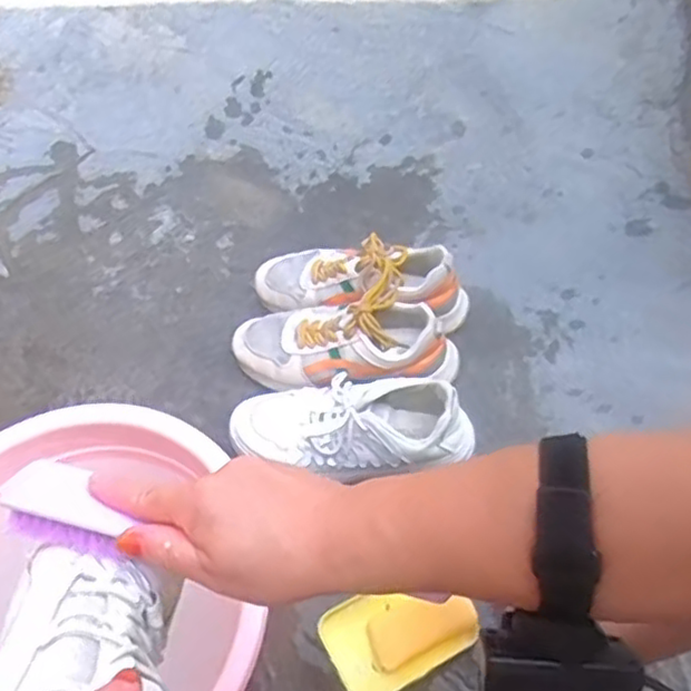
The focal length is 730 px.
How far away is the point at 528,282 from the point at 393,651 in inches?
18.09

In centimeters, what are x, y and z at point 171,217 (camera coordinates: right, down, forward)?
(-23.8, -17.4, 99.5)

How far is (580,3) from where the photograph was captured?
117.2 cm

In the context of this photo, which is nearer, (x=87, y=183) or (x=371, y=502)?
(x=371, y=502)

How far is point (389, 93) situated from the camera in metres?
1.090

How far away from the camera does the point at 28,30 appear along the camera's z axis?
4.024 feet

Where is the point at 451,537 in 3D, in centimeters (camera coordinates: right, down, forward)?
(4.7, 8.5, 32.3)

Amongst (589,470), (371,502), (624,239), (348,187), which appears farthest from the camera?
(348,187)

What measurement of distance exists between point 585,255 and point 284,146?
44.8 cm

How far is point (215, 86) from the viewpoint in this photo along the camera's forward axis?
1125 millimetres

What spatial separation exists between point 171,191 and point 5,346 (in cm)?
30.2

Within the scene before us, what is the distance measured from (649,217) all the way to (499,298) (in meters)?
0.225

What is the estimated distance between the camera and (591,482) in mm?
299

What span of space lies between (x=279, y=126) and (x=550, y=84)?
1.333 feet

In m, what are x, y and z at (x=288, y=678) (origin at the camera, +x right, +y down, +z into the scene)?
(-0.054, 0.312, 0.685)

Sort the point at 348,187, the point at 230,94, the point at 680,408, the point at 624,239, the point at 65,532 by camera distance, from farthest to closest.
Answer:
the point at 230,94 > the point at 348,187 > the point at 624,239 > the point at 680,408 > the point at 65,532

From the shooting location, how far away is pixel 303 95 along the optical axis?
1.101 meters

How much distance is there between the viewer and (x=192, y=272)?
94.4cm

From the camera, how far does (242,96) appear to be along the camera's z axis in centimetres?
110.3

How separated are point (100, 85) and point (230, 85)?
208 millimetres

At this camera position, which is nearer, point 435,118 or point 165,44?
point 435,118

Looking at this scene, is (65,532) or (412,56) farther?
(412,56)

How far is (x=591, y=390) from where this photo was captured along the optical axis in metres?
0.817
